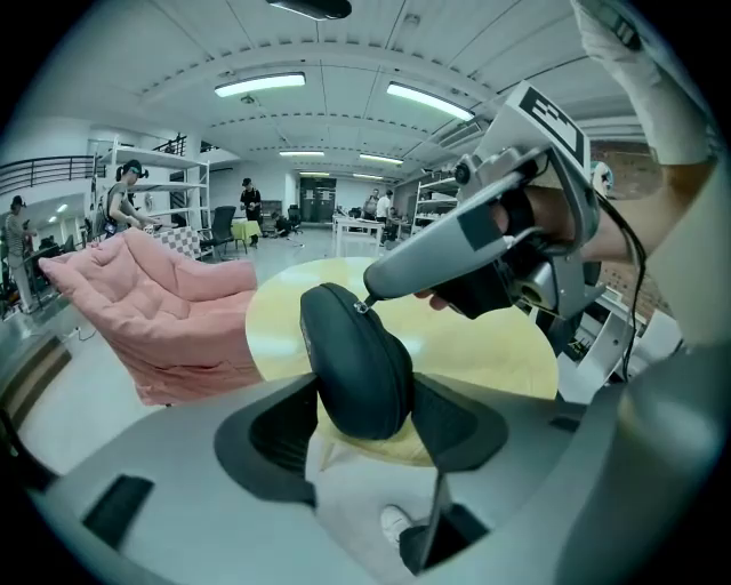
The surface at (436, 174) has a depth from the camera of 140.0 inches.
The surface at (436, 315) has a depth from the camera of 11.5 inches.
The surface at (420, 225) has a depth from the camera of 190.1 inches.
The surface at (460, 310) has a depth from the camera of 5.3 inches.
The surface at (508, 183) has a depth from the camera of 2.5 inches.
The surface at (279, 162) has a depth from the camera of 177.5 inches.
